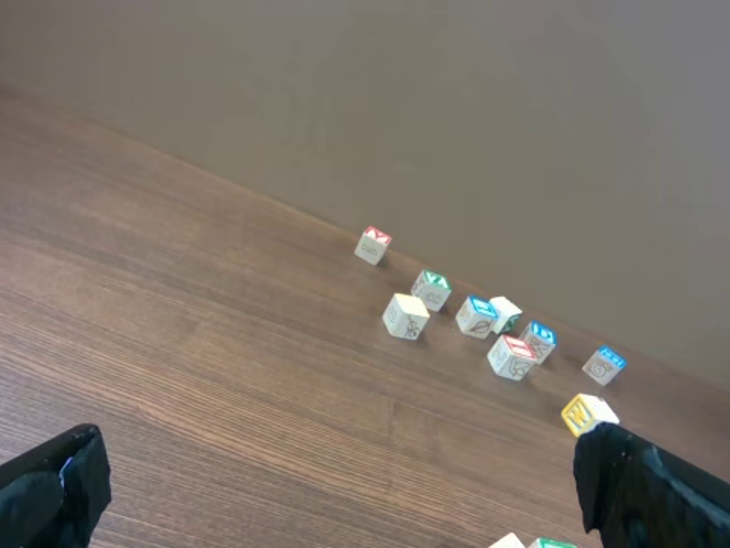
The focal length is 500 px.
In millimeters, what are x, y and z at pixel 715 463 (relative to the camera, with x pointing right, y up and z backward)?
(370, -200, -527)

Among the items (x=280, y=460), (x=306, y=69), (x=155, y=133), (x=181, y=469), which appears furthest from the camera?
(x=155, y=133)

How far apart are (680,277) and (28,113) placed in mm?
809

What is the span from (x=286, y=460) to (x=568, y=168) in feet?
1.53

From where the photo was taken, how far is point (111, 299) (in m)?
0.35

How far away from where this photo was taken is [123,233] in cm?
42.5

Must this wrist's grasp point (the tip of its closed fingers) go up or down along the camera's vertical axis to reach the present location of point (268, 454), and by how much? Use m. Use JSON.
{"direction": "down", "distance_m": 0.077}

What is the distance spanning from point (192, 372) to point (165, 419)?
4.4cm

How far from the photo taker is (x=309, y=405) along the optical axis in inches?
13.68

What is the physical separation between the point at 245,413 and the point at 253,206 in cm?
31.8

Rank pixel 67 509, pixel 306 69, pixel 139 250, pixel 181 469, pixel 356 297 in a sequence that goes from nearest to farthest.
pixel 67 509, pixel 181 469, pixel 139 250, pixel 356 297, pixel 306 69

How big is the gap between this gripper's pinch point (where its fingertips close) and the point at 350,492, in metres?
0.23

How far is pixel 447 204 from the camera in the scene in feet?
2.02

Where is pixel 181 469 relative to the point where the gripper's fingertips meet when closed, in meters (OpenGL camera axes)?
(-0.097, -0.074, -0.172)

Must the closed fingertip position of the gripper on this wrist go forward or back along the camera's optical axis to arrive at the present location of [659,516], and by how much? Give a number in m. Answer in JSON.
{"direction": "back", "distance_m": 0.020}

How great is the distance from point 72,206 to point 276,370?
0.24 meters

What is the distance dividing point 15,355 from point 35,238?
0.422 ft

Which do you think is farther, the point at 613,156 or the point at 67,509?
the point at 613,156

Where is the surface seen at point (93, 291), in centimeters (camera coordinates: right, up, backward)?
(-19.7, -1.3, -35.1)

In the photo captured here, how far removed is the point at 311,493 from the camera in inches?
11.39

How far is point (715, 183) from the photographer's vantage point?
0.58 metres

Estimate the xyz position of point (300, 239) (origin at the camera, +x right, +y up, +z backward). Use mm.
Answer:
(-74, 39, -559)

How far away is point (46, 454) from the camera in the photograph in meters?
0.08

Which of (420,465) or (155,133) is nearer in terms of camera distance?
(420,465)

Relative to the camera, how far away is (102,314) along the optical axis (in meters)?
0.34

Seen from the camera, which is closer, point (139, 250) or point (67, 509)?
point (67, 509)

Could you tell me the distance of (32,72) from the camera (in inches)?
22.62
